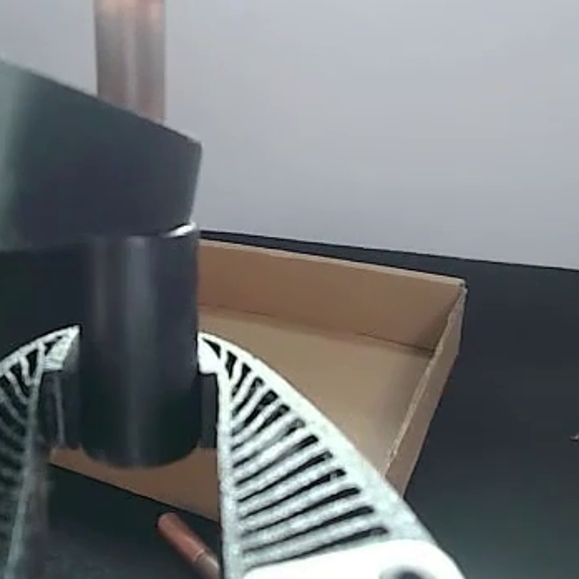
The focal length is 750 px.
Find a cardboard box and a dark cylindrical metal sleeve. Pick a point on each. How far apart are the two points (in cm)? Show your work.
Cardboard box: pixel (360, 335), depth ≈ 40.4 cm
Dark cylindrical metal sleeve: pixel (140, 410), depth ≈ 11.6 cm
Offset across the image ≈ 10.5 cm
Depth offset = 40.4 − 11.6 = 28.8 cm
Straight-line distance = √(offset across the image² + depth offset²) = √(10.5² + 28.8²) = 30.7 cm
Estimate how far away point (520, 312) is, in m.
0.423
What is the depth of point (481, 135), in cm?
45.9
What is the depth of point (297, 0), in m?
0.478
